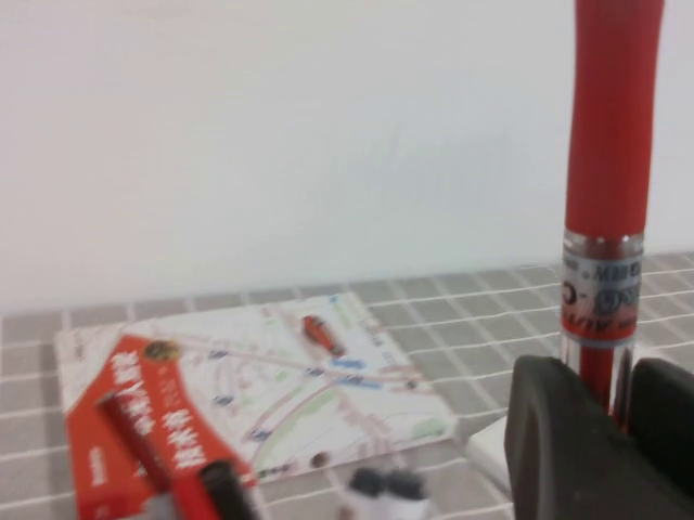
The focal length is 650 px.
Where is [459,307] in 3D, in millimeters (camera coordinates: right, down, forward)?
(112, 36, 618)

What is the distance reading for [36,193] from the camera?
0.494m

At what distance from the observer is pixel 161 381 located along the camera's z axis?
1.475 feet

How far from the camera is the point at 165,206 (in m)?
0.534

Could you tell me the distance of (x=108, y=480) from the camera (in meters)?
0.369

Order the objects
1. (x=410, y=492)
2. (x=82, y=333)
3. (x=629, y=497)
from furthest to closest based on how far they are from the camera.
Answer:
(x=82, y=333) > (x=410, y=492) > (x=629, y=497)

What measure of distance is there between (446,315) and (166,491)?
16.54 inches

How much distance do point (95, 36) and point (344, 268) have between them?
29.2 cm

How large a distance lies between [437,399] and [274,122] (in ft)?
0.827

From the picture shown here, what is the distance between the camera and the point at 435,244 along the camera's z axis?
0.654 m

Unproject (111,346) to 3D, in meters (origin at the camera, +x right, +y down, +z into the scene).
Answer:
(-0.166, 0.056, 0.480)

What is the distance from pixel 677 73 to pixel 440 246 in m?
0.286

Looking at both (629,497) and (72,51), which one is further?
(72,51)

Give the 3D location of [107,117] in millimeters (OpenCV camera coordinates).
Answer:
(-170, -111, 484)

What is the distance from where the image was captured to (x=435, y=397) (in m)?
0.465

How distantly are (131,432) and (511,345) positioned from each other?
418 mm

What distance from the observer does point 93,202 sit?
51.3cm

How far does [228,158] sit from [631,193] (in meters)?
0.468

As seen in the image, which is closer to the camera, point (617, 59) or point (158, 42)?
point (617, 59)

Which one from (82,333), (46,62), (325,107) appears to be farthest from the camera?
(325,107)

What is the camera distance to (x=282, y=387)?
45.9 cm

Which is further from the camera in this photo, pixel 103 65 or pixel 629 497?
pixel 103 65

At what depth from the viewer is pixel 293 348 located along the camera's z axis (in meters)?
0.501
